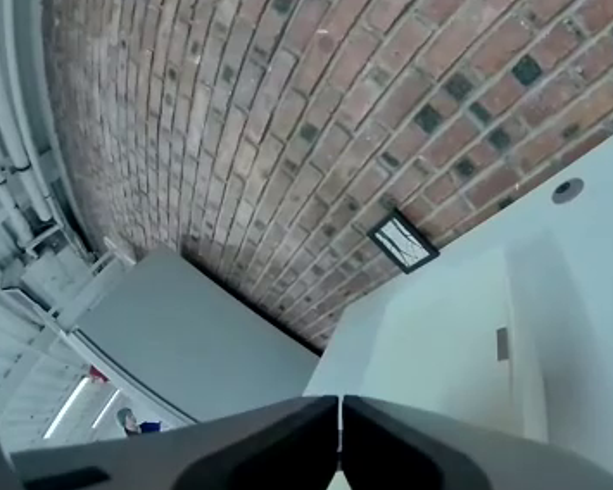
- What's the spatial distance between pixel (x=315, y=345) and pixel (x=116, y=130)? Measure in meters.
- about 1.272 m
- If I'm looking through this camera, how far away is pixel (x=315, y=345)? Measure in meters.
- about 1.228 m
- Of pixel (x=140, y=214) and pixel (x=351, y=294), which has the smaller depth?
- pixel (x=351, y=294)
- How far does pixel (x=398, y=150) lie from the point of view of this shot? Measure in meters.
- about 0.495 m
- For this image, determine the depth of pixel (x=434, y=56). Measure in meters.
- about 0.359 m
